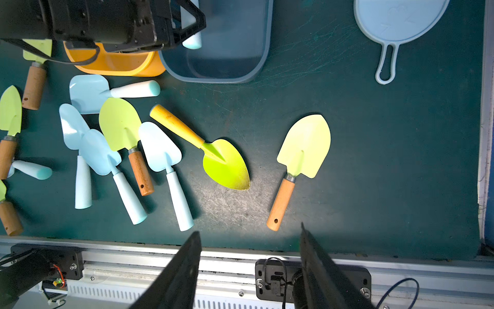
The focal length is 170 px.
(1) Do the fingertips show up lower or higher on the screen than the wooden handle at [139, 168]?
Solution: Lower.
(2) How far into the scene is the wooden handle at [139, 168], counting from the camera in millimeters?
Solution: About 331 mm.
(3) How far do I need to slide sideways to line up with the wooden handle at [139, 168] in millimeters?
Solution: Left 211 mm.
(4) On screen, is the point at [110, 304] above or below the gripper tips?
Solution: Below.
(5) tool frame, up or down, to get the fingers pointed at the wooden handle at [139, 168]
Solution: Down.
